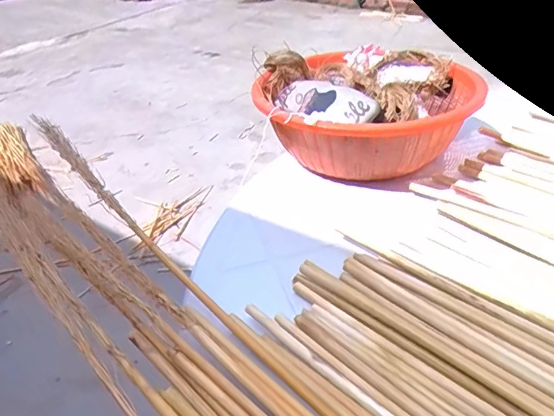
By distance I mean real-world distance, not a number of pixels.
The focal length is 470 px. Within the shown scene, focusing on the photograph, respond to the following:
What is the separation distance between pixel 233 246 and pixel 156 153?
5.153 feet

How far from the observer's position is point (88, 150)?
2.154 metres

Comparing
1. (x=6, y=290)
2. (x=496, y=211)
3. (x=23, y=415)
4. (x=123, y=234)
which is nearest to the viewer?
(x=496, y=211)

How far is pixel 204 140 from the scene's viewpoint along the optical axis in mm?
2011

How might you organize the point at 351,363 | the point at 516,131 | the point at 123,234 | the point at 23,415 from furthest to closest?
the point at 123,234
the point at 23,415
the point at 516,131
the point at 351,363

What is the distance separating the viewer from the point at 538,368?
325 mm

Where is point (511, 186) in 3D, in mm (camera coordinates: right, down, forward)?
(255, -23, 511)

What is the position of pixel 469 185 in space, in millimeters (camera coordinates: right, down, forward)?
(209, -25, 511)

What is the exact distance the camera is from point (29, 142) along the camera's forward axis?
207.6 cm

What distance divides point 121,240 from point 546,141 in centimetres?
137.4

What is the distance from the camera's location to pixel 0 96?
8.256 ft

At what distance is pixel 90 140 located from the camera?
218.8cm

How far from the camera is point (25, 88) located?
2.526 m

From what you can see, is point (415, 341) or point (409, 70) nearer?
point (415, 341)

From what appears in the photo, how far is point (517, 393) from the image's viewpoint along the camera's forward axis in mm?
312

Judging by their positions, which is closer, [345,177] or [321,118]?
[321,118]

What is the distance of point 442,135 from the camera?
0.494 metres

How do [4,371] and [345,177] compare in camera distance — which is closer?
[345,177]

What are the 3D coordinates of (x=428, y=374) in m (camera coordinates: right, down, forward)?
(0.106, 0.116, 0.329)

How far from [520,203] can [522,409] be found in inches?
9.55

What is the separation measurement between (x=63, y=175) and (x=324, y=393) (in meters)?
2.030

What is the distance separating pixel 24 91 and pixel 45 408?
197.7 cm

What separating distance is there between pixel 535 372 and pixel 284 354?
17.4cm
